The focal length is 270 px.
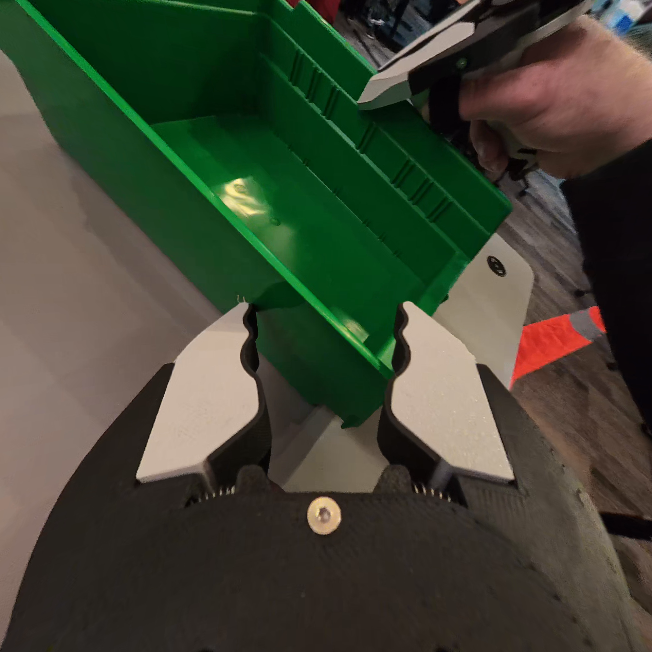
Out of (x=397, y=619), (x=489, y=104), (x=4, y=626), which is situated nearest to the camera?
(x=397, y=619)

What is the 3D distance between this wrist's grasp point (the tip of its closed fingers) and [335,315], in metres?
0.086

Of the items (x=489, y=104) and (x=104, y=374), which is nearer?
(x=104, y=374)

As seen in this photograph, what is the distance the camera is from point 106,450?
0.063 m

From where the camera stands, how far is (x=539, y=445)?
65mm

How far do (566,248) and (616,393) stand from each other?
1475mm

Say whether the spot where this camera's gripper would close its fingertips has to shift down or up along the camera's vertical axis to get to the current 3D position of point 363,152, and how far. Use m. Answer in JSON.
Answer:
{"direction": "up", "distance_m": 0.151}

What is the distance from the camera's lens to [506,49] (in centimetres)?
15.7

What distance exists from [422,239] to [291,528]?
26.4 centimetres

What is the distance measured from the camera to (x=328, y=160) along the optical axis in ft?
0.911

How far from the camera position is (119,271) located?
6.96 inches

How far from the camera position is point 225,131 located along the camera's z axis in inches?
10.53

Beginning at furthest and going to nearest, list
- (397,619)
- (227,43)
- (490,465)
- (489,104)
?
1. (227,43)
2. (489,104)
3. (490,465)
4. (397,619)

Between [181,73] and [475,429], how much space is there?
319 mm

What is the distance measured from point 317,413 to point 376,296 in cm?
12.1

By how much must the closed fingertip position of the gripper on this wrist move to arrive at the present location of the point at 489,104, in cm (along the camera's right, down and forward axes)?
(10.9, -13.8, 4.0)

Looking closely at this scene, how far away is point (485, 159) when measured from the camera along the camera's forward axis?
0.750 ft

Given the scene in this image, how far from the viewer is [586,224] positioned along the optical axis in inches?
8.06

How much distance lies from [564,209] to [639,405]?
413.3 cm

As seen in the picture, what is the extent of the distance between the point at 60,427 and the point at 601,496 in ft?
6.698

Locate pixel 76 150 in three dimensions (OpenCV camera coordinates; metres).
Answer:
(-0.159, -0.112, 0.175)

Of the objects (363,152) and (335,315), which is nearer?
(335,315)

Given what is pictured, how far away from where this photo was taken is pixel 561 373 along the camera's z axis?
65.14 inches

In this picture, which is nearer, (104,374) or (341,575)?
(341,575)

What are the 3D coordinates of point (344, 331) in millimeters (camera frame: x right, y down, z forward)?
(7, 2, 109)

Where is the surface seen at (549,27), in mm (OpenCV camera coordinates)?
(123, -164, 150)

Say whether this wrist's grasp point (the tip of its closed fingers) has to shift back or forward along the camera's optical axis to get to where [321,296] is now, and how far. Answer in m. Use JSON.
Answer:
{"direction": "forward", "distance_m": 0.088}
